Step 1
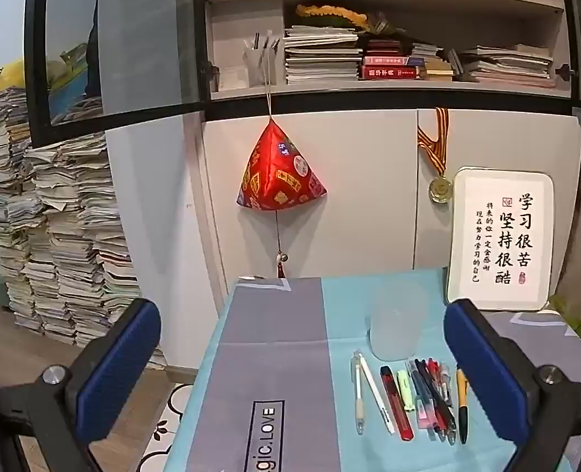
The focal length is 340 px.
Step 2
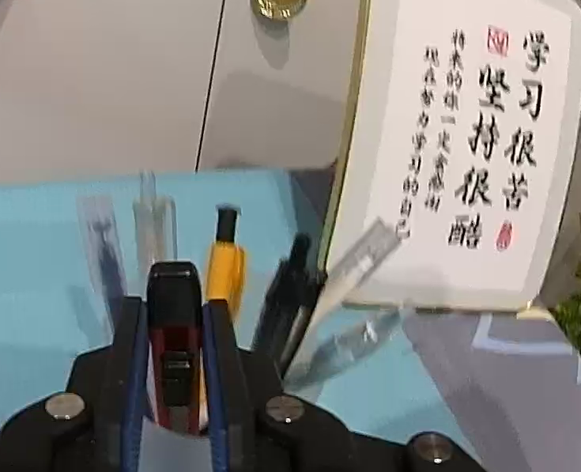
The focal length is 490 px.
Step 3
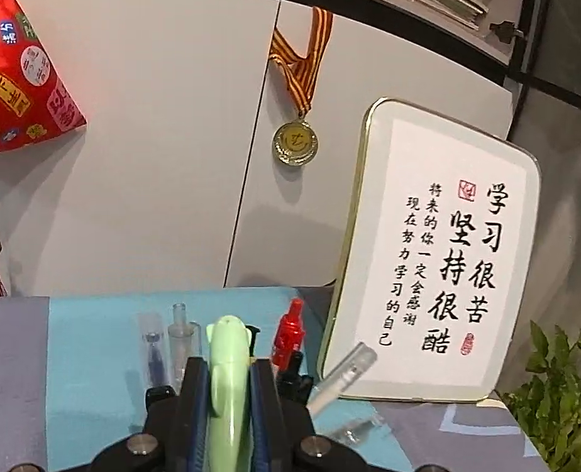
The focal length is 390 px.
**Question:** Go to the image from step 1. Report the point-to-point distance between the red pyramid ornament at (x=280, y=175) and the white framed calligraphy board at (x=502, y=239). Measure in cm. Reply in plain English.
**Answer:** Best guess: 43.7 centimetres.

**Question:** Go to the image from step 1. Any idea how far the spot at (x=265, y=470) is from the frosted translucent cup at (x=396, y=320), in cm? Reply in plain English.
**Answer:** They're about 24.4 centimetres apart.

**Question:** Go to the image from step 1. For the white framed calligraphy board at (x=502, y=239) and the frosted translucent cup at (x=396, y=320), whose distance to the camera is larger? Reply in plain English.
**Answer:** The white framed calligraphy board is the more distant one.

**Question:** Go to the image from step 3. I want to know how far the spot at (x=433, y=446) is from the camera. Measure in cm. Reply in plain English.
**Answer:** I'd estimate 26.8 centimetres.

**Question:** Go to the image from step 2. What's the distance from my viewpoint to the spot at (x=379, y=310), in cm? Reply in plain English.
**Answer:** About 32.3 centimetres from the camera.

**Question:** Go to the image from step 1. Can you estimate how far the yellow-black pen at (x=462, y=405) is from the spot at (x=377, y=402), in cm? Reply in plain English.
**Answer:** roughly 10.7 centimetres

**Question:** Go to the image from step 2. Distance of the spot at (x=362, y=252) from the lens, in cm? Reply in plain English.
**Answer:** Somewhere near 15.4 centimetres.

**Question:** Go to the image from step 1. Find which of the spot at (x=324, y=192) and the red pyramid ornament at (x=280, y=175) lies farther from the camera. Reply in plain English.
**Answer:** It's the spot at (x=324, y=192).

